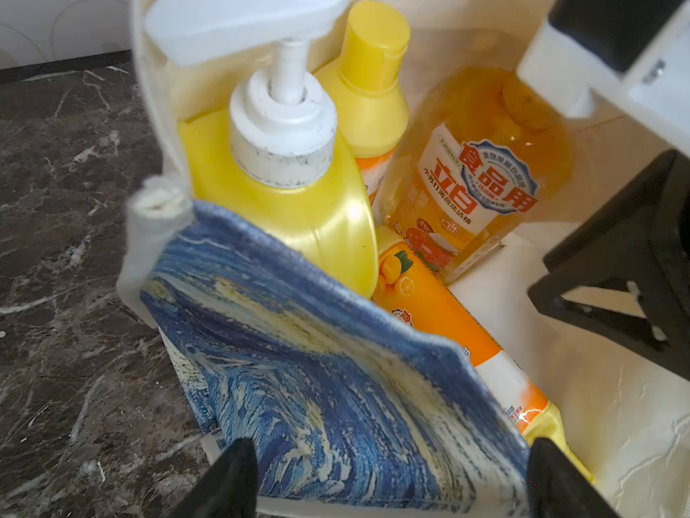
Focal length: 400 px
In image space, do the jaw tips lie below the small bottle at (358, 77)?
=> yes
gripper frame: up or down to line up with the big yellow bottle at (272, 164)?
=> up
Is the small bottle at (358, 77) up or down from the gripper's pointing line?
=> up
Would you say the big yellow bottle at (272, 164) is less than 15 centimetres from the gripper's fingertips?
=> yes
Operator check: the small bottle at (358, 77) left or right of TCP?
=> left
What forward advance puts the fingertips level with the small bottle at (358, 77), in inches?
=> approximately 4.4 inches
